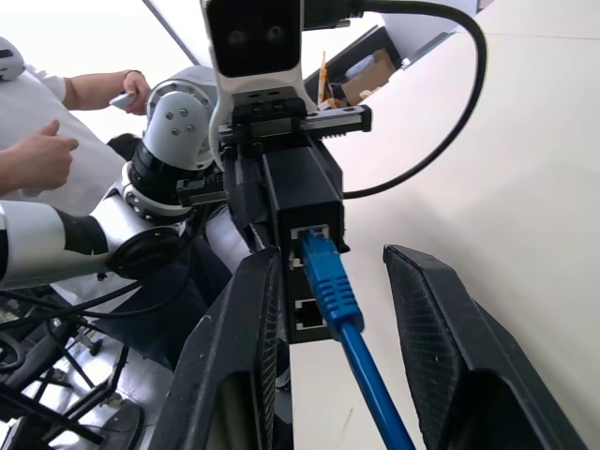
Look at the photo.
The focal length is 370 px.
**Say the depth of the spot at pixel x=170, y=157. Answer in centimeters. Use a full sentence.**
The estimated depth of the spot at pixel x=170, y=157 from the camera is 25.4 centimeters.

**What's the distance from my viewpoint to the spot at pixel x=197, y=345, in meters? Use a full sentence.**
The range from the camera to the spot at pixel x=197, y=345 is 0.064 meters.

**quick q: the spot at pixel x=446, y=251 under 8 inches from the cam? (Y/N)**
N

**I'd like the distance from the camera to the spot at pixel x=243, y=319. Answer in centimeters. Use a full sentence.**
From the lens, the spot at pixel x=243, y=319 is about 6.6 centimeters away.

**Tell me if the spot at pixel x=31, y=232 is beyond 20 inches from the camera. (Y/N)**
N

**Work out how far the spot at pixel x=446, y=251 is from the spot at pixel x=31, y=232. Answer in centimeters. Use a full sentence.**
The distance of the spot at pixel x=446, y=251 from the spot at pixel x=31, y=232 is about 29.8 centimeters.

